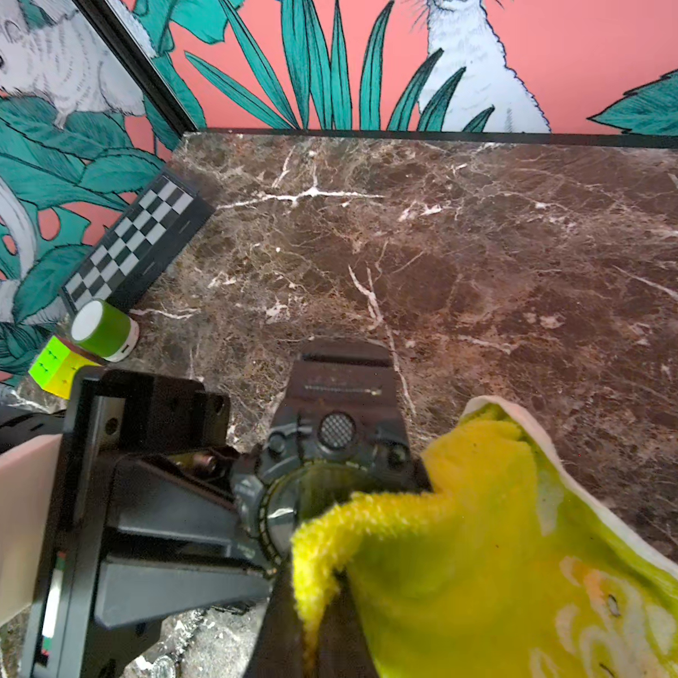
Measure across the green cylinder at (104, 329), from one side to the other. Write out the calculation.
True size ≈ 6.3 cm
Edge pixels: (90, 354), (117, 309)
Apparent size = √((117 − 90)² + (354 − 309)²) = 52 px
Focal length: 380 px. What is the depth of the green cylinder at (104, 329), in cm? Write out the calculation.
Depth = focal length × true size / apparent size = 380 × 6.3 / 52 = 46.0 cm
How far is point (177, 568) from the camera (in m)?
0.11
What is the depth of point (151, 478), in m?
0.12
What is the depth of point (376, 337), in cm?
36.1
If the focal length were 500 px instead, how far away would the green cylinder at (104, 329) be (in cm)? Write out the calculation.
Depth = focal length × true size / apparent size = 500 × 6.3 / 52 = 60.6 cm
